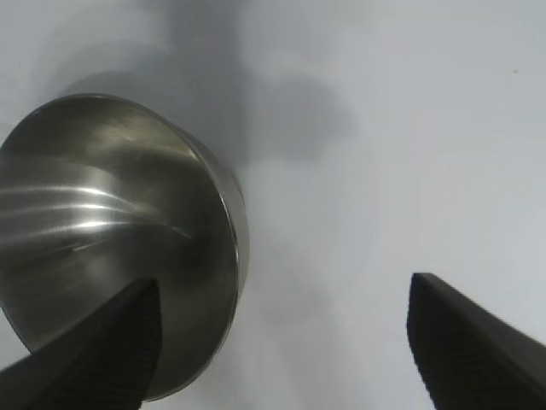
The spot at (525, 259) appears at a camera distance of 291 mm.
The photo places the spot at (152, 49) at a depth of 351 mm.
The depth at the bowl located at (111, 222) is 366 mm.
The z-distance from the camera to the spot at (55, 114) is 284 mm.
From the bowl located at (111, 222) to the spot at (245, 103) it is 150 mm.
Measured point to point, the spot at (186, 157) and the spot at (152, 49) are 90 mm apart.
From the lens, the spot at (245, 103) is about 334 mm away.
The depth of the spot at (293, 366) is 341 mm.
